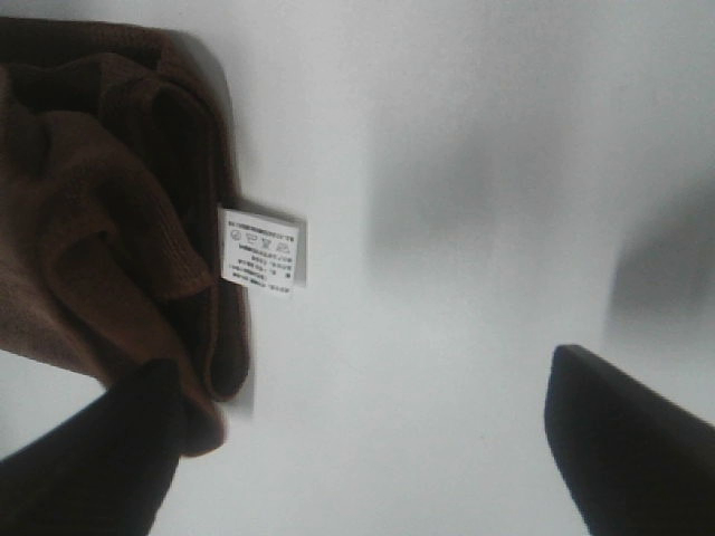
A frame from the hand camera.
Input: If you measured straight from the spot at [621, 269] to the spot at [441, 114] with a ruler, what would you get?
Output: 2.3 inches
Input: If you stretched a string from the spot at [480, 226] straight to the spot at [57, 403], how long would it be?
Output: 9.9 inches
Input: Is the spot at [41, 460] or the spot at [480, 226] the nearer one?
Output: The spot at [41, 460]
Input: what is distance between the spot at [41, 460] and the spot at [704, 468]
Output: 3.5 inches
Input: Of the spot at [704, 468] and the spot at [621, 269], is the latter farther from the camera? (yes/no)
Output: Yes
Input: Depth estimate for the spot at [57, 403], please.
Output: 11.5 inches
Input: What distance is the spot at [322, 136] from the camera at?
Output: 6.4 inches
